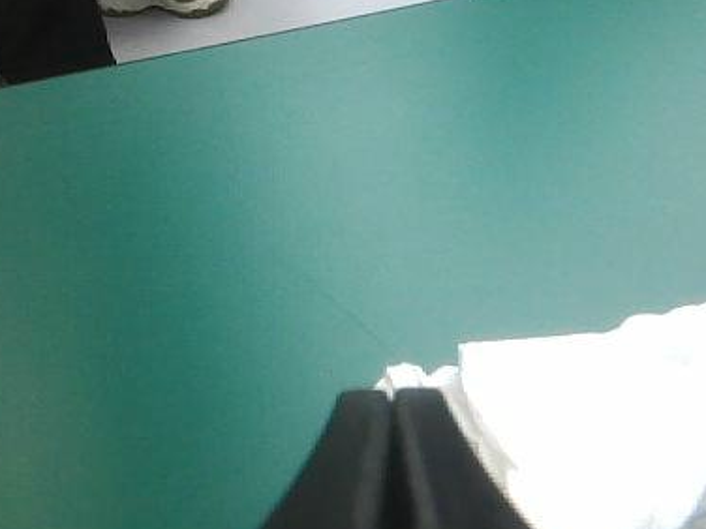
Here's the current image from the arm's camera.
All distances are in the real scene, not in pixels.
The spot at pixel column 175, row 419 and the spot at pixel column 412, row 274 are 0.169 meters apart.
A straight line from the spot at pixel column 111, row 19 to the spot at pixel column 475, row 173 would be 1.485 meters long.
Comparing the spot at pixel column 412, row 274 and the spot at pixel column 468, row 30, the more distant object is the spot at pixel column 468, row 30.
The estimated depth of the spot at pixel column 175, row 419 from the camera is 0.551 meters.
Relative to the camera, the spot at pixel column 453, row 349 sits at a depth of 0.562 meters.
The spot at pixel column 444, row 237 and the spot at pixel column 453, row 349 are 0.083 meters apart.
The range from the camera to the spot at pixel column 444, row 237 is 0.607 meters.
